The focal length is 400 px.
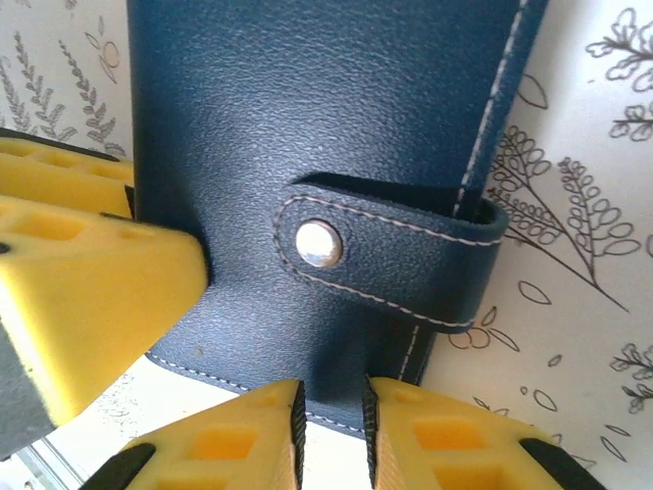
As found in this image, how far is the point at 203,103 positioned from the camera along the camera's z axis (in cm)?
7.8

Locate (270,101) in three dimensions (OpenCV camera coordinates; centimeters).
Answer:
(-1.1, -2.6, 7.3)

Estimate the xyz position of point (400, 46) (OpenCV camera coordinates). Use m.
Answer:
(0.011, -0.031, 0.062)

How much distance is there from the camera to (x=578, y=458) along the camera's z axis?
0.081m

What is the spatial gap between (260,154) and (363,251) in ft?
0.091

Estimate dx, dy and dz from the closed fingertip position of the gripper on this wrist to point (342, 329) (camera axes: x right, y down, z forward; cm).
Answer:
(0.2, -1.7, -0.7)

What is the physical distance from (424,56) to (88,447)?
26.6cm

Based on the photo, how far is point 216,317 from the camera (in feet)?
0.323

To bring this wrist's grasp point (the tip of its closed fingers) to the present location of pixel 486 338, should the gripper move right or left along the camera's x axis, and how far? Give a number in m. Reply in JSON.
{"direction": "right", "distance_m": 0.032}

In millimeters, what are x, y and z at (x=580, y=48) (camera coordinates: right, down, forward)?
(40, -31, 63)

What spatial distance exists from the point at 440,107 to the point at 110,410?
0.208 metres

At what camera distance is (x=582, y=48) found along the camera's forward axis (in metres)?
0.063

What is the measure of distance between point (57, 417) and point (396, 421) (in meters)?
0.060

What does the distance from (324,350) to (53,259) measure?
55 millimetres

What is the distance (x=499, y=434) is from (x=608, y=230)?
3.9cm

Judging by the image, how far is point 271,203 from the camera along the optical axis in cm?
8.0

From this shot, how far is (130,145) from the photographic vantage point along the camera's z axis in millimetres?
128

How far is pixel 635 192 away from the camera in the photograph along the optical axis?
2.52 inches

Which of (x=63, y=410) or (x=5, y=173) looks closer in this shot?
(x=63, y=410)

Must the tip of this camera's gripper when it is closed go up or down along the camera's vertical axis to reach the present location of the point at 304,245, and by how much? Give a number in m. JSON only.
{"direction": "up", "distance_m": 0.035}

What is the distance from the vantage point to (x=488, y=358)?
85 mm

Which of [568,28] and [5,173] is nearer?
[568,28]

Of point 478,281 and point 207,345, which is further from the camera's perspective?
point 207,345

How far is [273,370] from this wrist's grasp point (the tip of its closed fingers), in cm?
1.6

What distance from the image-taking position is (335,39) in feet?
0.214
